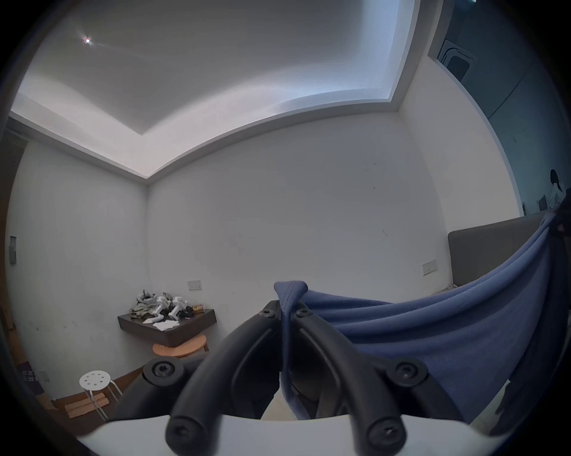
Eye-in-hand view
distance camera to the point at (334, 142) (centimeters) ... 139.5
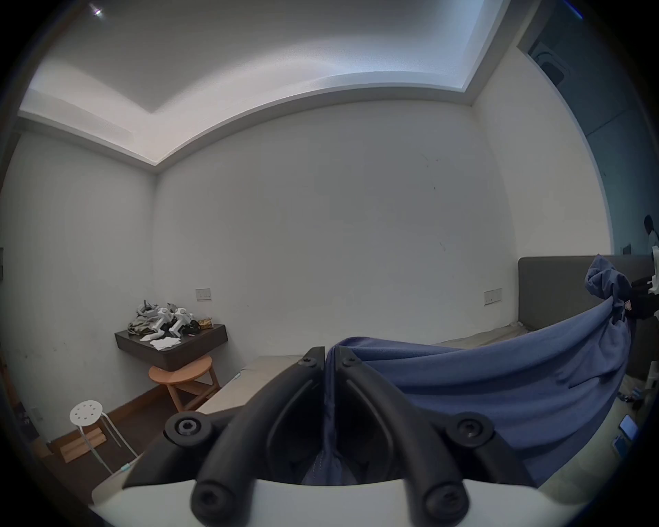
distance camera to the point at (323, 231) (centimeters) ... 123.0
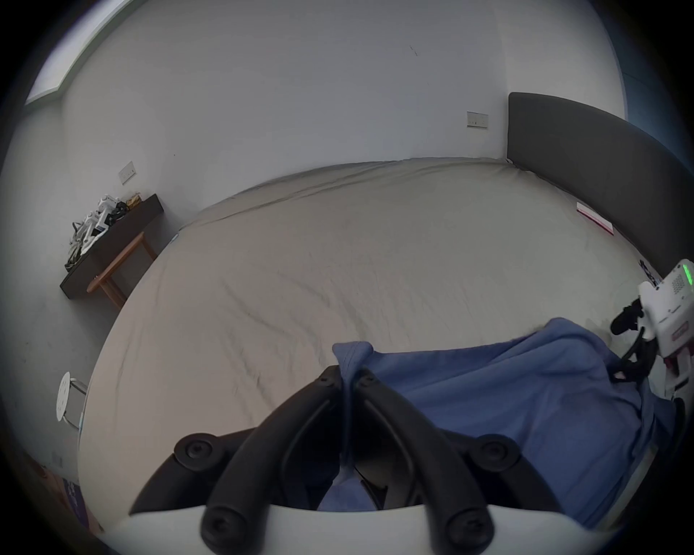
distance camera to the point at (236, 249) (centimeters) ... 51.1
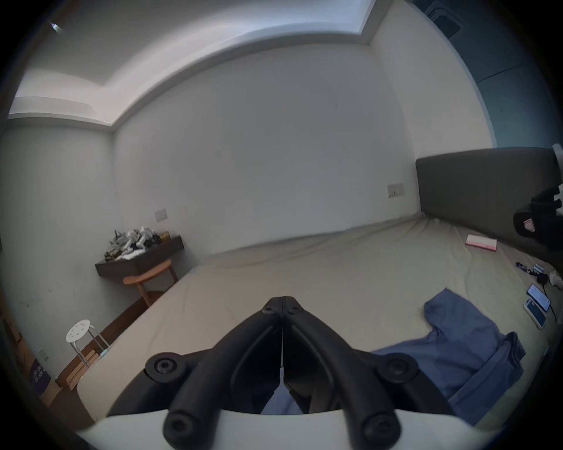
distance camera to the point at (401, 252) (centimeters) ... 71.6
